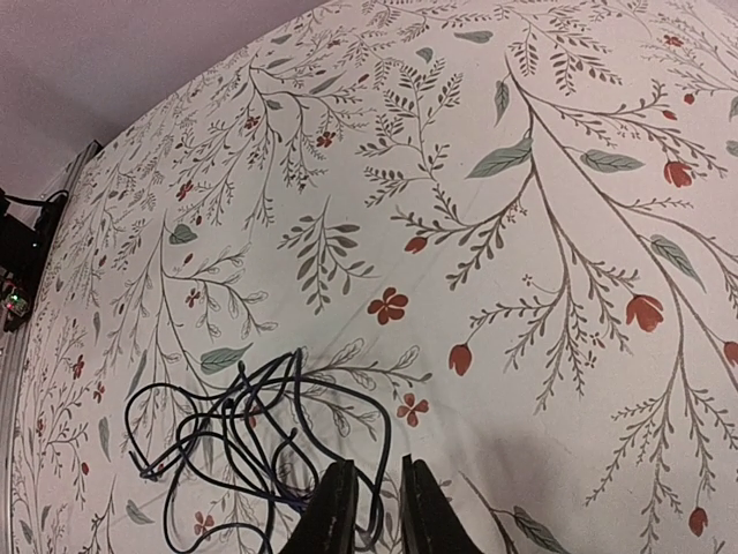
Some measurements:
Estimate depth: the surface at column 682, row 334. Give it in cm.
11.3
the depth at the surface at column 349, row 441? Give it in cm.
14.5
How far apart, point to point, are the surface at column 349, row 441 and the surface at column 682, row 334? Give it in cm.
13.5
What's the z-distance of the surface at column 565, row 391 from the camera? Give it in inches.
4.9
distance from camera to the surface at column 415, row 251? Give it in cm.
17.5
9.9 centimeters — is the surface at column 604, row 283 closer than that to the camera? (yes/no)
No
